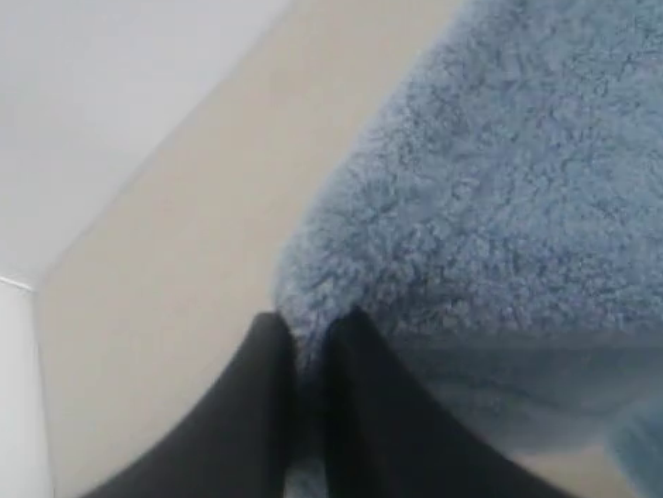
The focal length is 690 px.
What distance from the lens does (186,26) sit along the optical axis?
2.124 ft

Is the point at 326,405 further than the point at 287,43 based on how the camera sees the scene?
No

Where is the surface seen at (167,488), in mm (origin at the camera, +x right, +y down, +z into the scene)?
(-15, 22, 65)

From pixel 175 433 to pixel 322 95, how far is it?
549 millimetres

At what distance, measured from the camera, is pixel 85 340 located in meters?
0.711

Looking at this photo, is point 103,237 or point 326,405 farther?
point 103,237

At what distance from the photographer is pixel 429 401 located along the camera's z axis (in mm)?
87

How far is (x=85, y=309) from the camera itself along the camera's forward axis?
0.734 meters

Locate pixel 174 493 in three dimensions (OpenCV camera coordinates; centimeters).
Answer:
(-1.4, 2.2, 6.4)

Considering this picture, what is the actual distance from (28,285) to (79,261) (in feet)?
0.253

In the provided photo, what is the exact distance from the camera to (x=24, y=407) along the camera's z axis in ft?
2.242

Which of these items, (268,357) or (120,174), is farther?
(120,174)

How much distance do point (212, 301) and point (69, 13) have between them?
281 millimetres

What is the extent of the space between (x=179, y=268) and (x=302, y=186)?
15.5 cm

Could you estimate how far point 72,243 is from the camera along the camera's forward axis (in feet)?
2.569

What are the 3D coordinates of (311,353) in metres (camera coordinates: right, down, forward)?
(-0.003, 0.017, 0.114)

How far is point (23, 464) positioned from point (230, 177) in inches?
12.69

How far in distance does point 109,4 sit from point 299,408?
1.892 ft

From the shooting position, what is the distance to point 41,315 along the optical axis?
30.97 inches

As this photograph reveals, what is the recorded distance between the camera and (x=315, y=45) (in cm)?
63.7

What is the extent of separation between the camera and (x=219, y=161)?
67.4cm
